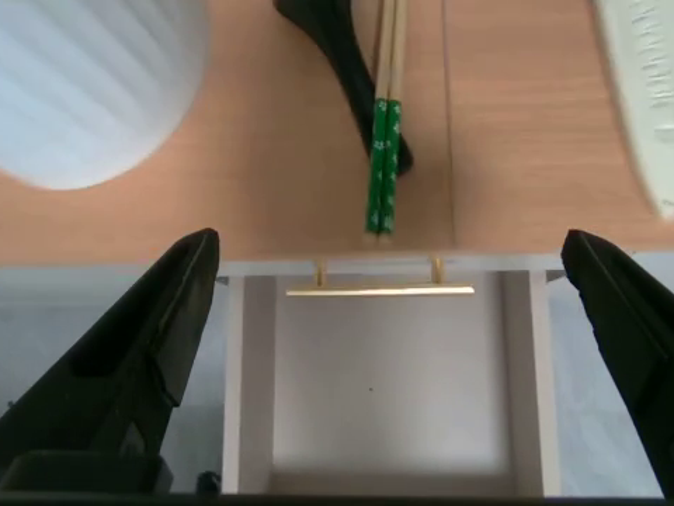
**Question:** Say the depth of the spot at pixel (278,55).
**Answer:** About 29.4 centimeters

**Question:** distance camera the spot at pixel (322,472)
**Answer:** About 62.3 centimeters

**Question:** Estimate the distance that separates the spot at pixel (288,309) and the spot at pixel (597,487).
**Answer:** About 80.5 centimeters

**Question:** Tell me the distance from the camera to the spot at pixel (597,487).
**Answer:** About 94.7 centimeters

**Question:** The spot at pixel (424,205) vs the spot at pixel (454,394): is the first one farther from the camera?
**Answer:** No

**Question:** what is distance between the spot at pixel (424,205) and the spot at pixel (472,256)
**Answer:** About 4.0 centimeters

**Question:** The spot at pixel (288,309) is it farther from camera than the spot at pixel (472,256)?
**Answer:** Yes

